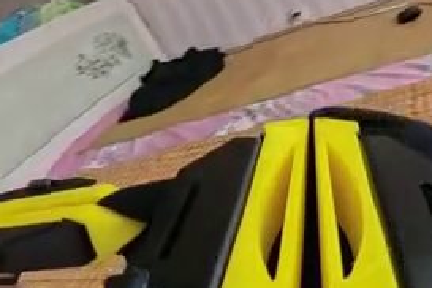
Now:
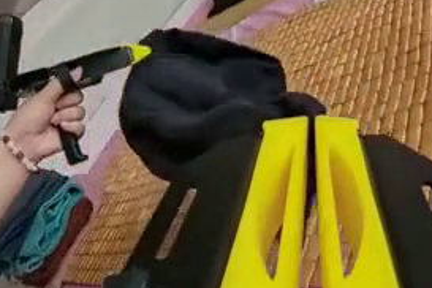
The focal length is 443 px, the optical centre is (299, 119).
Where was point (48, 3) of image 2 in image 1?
out of view
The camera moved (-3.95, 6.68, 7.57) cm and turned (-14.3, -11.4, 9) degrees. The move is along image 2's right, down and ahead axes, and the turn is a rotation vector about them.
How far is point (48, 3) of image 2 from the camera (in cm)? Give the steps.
Same point in image 1: out of view, so can't triangulate
Depth: about 158.4 cm
